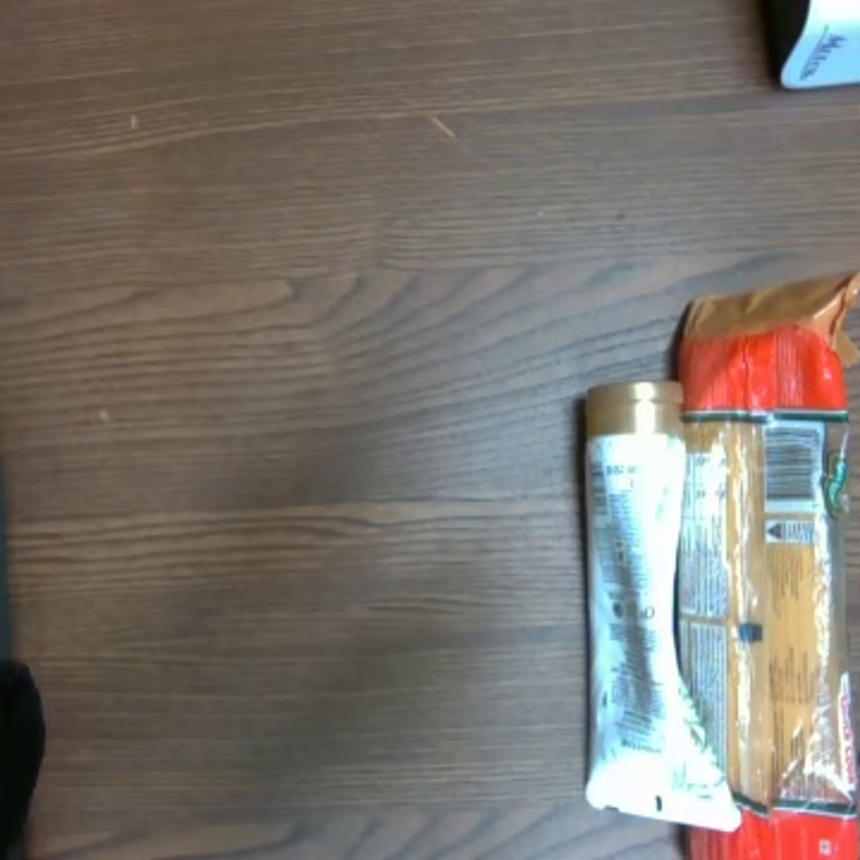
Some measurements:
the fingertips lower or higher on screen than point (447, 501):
lower
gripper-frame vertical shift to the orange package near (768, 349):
5.5 centimetres down
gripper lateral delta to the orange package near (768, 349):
15.6 centimetres right
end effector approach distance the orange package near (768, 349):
27.9 centimetres
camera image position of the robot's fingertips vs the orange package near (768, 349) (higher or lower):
lower
